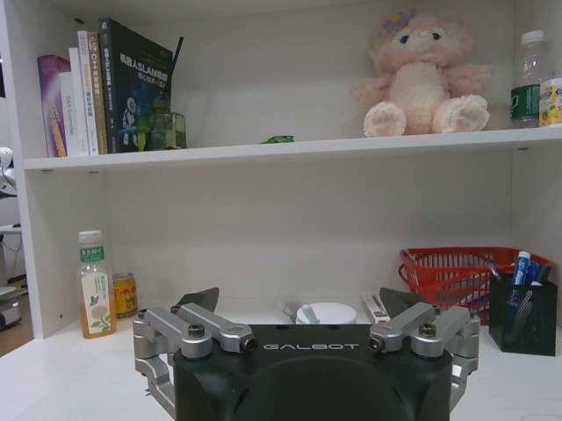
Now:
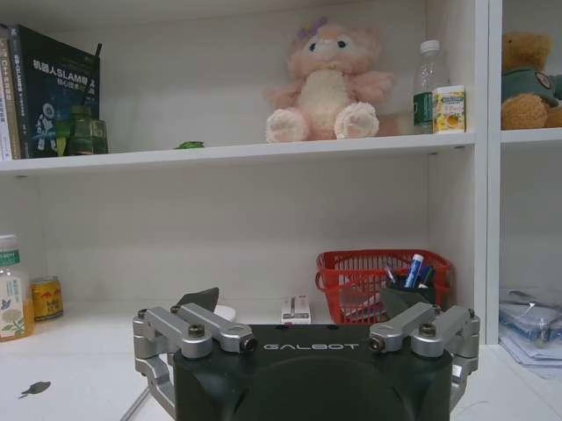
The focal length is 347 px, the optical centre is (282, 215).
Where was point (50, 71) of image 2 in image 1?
[133, 65]
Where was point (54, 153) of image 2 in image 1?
[135, 148]
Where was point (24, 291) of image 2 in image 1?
[109, 288]
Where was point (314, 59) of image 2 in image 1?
[406, 51]
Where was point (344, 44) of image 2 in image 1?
[438, 36]
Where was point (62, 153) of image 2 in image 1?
[143, 147]
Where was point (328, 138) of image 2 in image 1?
[424, 132]
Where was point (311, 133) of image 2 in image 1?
[407, 127]
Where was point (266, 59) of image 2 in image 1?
[345, 52]
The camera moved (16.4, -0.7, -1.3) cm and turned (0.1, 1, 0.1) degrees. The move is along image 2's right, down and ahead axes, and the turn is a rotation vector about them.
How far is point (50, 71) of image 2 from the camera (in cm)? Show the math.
Match in image 1: (133, 65)
Lens distortion: small
Without the rotation = (133, 65) rotated by (-0.1, -1, -0.1) degrees = (126, 65)
Shift in x = 126 − 50 = 76 px
Pixels from centre = 126 − 282 = -156 px
Depth = (focal length × move right − pixels from centre × move ahead) / shift = (347 × 16.4 − (-156) × (-1.3)) / 76 = (5690.8 − 202.8) / 76 = 5488 / 76 = 72.2 cm
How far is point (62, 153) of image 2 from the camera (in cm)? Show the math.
Match in image 1: (143, 147)
Lens distortion: small
Without the rotation = (143, 147) rotated by (-0.1, -1, -0.1) degrees = (136, 147)
Shift in x = 136 − 62 = 74 px
Pixels from centre = 136 − 282 = -146 px
Depth = (focal length × move right − pixels from centre × move ahead) / shift = (347 × 16.4 − (-146) × (-1.3)) / 74 = (5690.8 − 189.8) / 74 = 5501 / 74 = 74.3 cm
